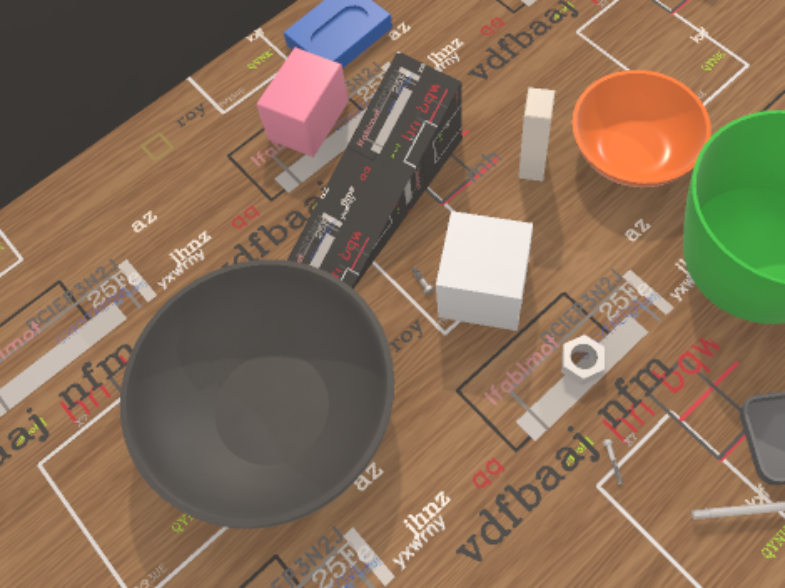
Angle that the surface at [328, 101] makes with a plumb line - 1°
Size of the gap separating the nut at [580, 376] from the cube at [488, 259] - 0.03m
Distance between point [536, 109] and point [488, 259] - 0.10m
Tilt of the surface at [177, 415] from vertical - 57°
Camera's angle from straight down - 24°
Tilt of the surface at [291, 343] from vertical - 64°
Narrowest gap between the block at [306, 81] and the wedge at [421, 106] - 0.03m
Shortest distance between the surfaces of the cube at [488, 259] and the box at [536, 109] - 0.06m
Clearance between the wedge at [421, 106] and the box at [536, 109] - 0.05m
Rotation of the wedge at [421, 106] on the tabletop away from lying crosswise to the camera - 56°
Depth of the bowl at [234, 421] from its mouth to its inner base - 0.05m
